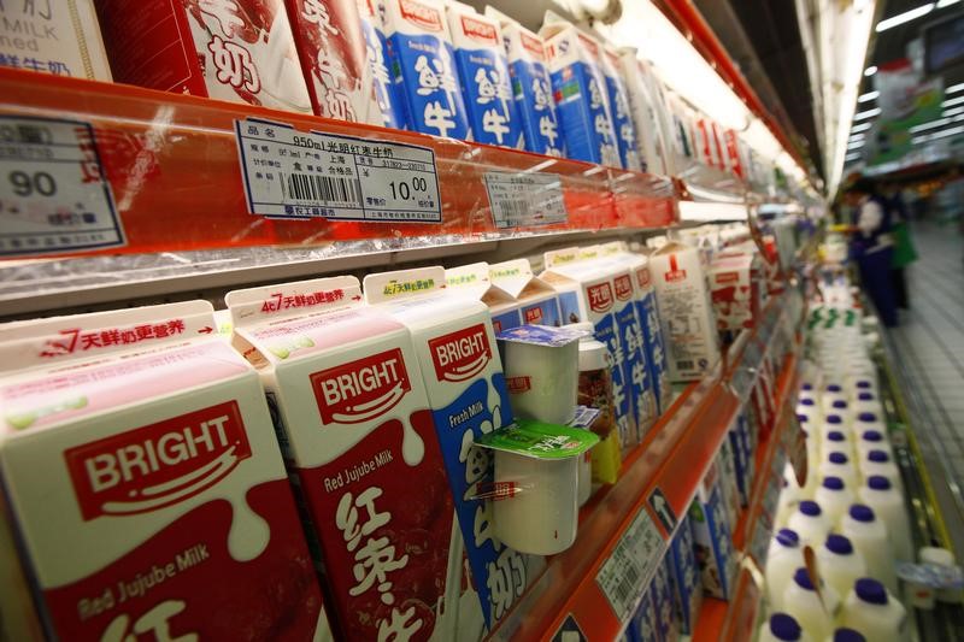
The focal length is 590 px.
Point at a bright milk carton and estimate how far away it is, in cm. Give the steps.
Position in the image: (462, 423)
Opposite edges: (425, 268), (501, 614)
Span in the image = √((501 - 425)² + (614 - 268)²) = 354 px
Real span ≈ 22.5 cm
Depth = focal length · real span / span in the image = 590 · 22.5 / 354 = 37.5 cm
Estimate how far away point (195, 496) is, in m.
0.270
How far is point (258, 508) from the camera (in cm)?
28.4
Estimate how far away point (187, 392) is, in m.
0.274
